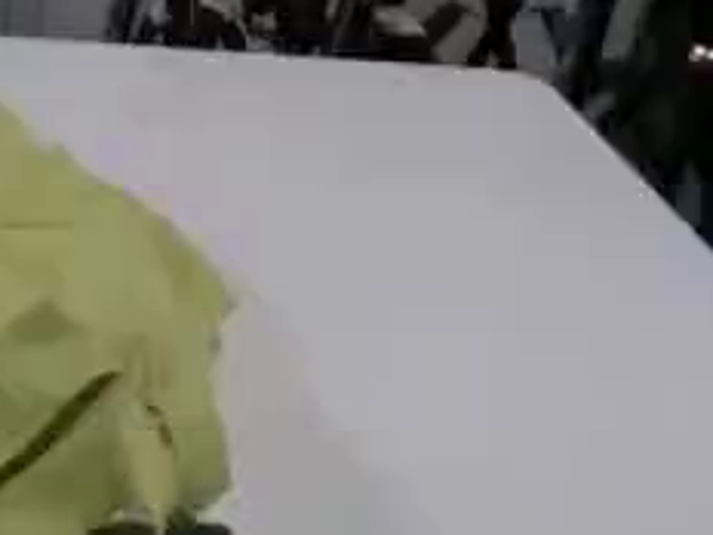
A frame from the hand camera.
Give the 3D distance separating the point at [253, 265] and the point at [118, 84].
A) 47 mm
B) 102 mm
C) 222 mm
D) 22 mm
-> C)
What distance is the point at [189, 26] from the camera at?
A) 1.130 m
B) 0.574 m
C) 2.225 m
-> A)
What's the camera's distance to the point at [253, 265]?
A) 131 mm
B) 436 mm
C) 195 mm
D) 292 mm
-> B)
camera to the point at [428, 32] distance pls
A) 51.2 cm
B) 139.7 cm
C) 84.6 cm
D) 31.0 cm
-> B)
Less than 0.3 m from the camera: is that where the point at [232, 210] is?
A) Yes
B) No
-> B)
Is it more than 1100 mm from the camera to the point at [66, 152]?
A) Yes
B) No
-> B)
